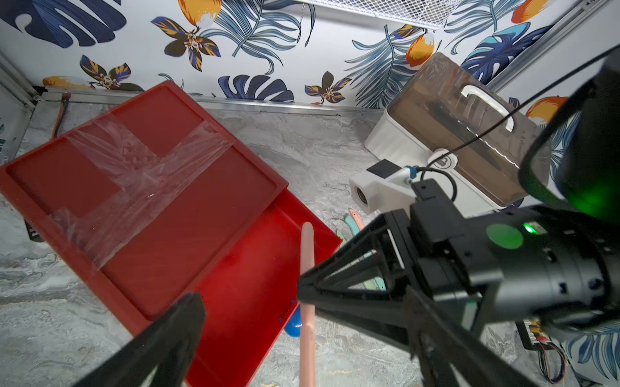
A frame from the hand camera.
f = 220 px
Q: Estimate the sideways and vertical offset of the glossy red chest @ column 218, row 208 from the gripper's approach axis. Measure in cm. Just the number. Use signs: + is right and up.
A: (-9.2, -3.9)
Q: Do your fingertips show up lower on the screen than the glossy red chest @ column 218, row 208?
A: yes
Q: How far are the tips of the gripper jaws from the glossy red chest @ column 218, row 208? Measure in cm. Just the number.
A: 16.7
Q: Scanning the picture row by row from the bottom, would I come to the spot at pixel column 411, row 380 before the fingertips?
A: yes
